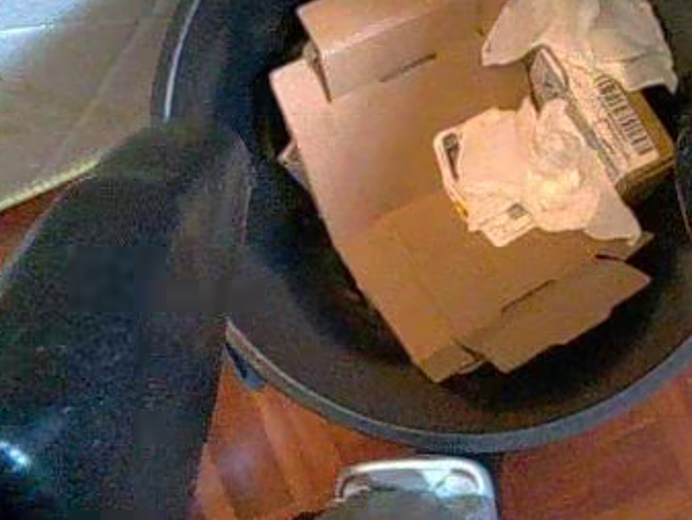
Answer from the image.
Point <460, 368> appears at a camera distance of 464 mm.
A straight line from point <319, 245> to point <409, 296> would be 67 mm long.
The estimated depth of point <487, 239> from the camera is 531 mm.
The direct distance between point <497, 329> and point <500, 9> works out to 200 mm.
